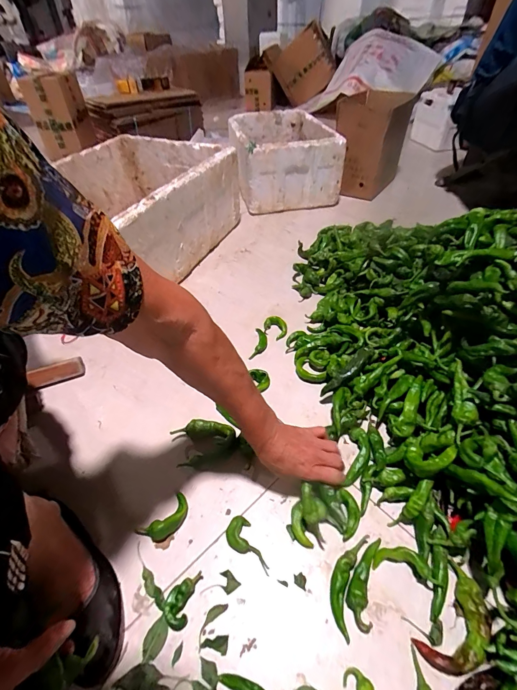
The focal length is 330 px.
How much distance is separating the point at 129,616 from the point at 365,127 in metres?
1.36

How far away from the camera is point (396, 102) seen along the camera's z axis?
1.16 m

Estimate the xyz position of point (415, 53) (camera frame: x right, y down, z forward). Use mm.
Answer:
(864, -1603, 1817)

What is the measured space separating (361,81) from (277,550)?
246.6 cm

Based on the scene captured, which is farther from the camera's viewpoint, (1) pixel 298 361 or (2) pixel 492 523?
(1) pixel 298 361

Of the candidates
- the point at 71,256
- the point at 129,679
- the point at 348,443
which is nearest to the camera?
the point at 71,256

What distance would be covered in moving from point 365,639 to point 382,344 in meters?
0.46

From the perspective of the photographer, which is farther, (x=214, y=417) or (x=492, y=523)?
(x=214, y=417)

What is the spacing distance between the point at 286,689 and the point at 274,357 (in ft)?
1.65

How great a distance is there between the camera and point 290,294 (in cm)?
89.1

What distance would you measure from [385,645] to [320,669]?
0.08 metres

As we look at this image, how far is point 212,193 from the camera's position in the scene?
3.086 ft

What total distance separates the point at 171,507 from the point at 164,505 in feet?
0.04

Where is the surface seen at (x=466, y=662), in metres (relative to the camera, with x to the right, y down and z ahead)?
(0.231, 0.352, 0.367)

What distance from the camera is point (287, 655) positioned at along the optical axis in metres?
0.39

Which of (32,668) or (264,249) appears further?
(264,249)

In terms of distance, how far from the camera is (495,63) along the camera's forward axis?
3.191 feet

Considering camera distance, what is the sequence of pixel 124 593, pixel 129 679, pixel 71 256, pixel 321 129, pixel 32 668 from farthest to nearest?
pixel 321 129, pixel 124 593, pixel 129 679, pixel 32 668, pixel 71 256

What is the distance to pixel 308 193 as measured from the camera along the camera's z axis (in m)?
1.19

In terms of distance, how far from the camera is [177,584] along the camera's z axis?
0.44 m

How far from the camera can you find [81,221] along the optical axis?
24.4 cm

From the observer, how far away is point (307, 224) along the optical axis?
1162 millimetres

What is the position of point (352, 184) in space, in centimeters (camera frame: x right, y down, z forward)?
(36.2, -61.7, 126.7)
